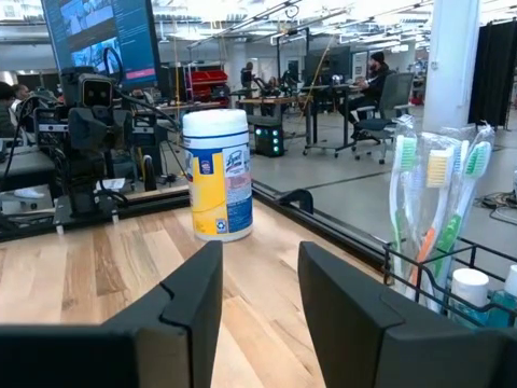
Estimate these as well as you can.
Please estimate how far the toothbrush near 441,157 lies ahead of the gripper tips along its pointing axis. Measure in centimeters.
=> 16.0 centimeters.
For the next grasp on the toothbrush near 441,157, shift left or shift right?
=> Right.
